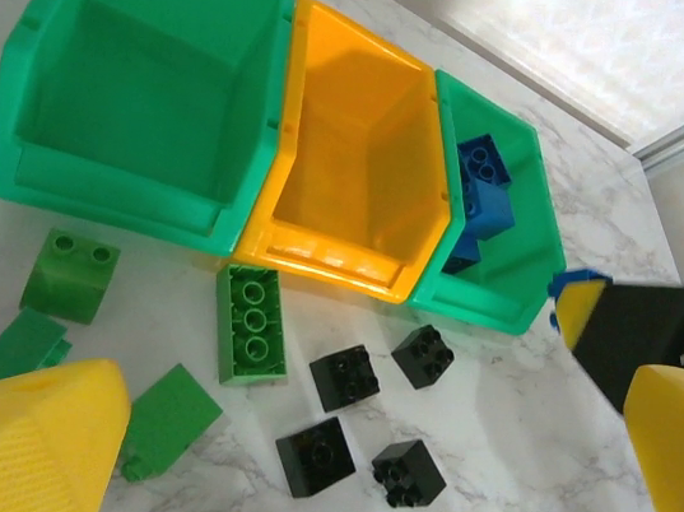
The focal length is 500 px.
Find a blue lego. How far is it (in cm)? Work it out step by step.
Position in the image: (479, 153)
Edge pixels: (472, 139), (493, 183)
Apparent size = sqrt((493 - 472)^2 + (183 - 139)^2) = 49 px
Actual size: about 4.3 cm
Depth = focal length * actual size / apparent size = 500 * 4.3 / 49 = 43.9 cm
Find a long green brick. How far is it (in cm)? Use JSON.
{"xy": [32, 344], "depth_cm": 20.3}
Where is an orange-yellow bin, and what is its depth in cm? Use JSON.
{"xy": [352, 210], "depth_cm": 37.9}
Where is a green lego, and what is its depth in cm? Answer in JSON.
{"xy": [71, 274], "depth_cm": 22.5}
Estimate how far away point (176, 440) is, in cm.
22.0
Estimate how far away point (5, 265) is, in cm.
23.6
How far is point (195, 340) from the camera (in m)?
0.274
